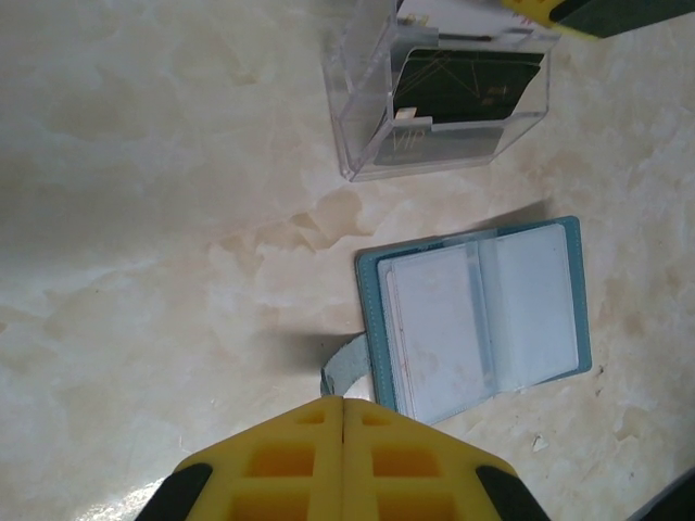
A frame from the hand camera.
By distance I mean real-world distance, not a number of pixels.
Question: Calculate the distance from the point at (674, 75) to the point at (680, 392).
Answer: 27.8 centimeters.

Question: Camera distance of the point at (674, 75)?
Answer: 36.7 centimeters.

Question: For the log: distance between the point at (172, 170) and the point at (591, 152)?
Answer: 29.3 centimeters.

